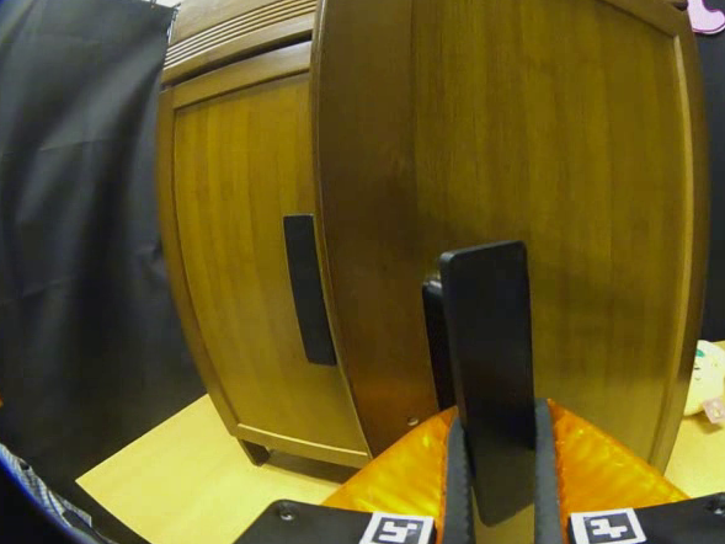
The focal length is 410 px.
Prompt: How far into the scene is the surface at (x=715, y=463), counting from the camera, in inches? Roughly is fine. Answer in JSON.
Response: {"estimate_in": 13}

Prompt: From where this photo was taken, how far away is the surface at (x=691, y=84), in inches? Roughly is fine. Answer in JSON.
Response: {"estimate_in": 7}

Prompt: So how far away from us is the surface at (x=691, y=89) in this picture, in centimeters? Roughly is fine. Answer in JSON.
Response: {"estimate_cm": 18}

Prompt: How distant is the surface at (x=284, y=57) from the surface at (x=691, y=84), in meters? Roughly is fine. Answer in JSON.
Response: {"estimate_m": 0.37}

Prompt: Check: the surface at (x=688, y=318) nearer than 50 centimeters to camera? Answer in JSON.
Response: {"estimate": true}

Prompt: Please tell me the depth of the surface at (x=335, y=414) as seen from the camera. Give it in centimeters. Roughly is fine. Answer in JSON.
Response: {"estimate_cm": 42}

